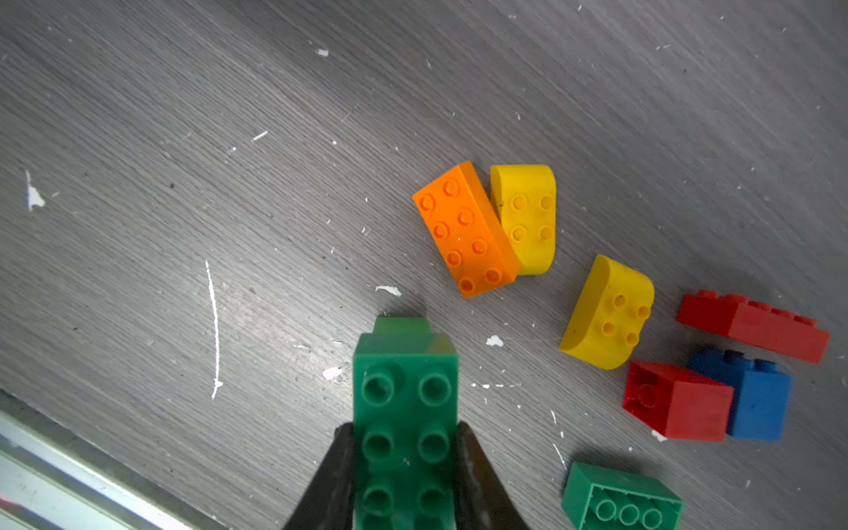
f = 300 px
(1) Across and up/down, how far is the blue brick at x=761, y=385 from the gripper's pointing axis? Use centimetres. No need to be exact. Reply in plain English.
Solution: To center the blue brick at x=761, y=385 on the tool axis, the gripper moves 20 cm to the right and 5 cm down.
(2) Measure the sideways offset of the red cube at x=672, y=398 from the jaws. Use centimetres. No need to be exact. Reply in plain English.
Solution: Centering the tool tip on the red cube at x=672, y=398 calls for a sideways translation of 15 cm to the right.
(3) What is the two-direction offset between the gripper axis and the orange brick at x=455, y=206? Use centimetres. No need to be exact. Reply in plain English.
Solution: The in-plane displacement from the gripper axis to the orange brick at x=455, y=206 amounts to 2 cm to the right and 4 cm up.
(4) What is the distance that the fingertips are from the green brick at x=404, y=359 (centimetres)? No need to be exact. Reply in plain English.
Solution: Distance from the claw tips to the green brick at x=404, y=359 is estimated at 3 cm.
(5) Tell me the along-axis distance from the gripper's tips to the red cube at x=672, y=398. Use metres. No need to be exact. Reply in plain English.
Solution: The axial distance from the jaws to the red cube at x=672, y=398 is 0.06 m.
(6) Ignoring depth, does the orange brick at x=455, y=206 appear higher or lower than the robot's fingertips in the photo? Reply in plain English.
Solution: In the photo, the orange brick at x=455, y=206 appears higher than the robot's fingertips.
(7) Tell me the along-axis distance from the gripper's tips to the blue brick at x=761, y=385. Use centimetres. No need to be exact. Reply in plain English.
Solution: Moving straight along its axis, the tool tip reaches the level of the blue brick at x=761, y=385 after 6 cm.
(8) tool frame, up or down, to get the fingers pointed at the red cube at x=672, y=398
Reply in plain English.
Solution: In gripper coordinates, the vertical direction toward the red cube at x=672, y=398 is down.
